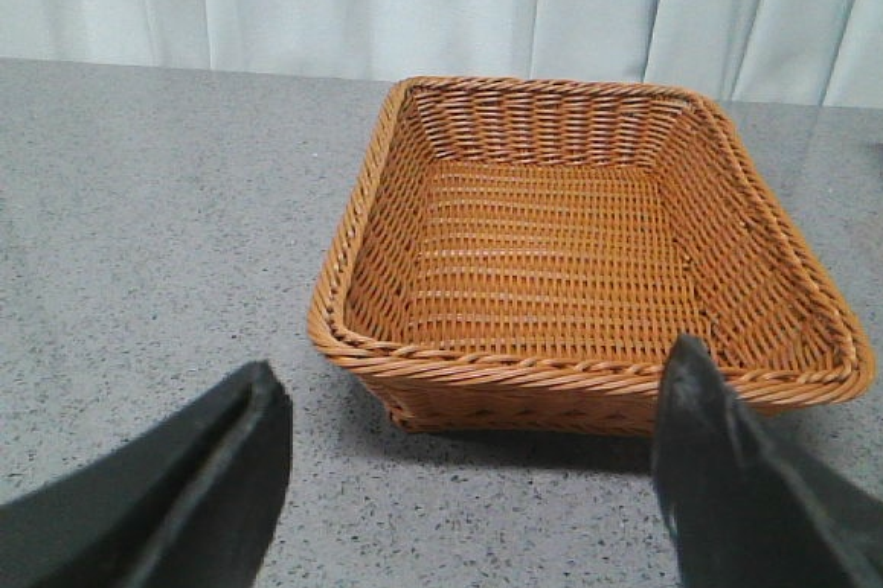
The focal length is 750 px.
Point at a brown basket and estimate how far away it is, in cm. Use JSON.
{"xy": [537, 229], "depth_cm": 50.0}
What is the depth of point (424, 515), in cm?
31.4
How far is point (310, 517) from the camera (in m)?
0.310
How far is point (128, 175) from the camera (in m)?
0.554
